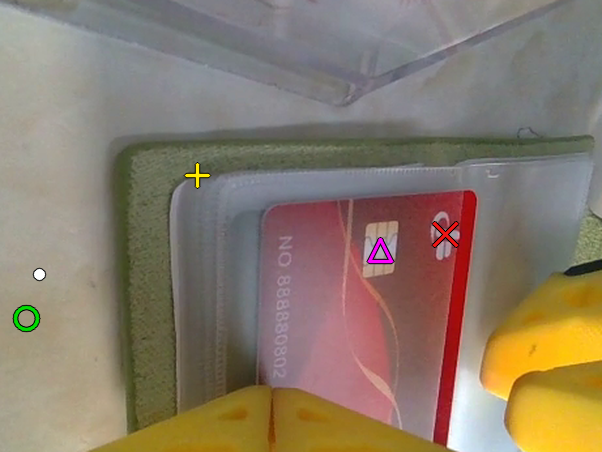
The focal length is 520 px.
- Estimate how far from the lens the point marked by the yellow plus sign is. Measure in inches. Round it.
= 3
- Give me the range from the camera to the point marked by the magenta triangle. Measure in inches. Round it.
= 4
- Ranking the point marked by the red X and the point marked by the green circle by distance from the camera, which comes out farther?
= point marked by the red X
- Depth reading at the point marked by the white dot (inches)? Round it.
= 3
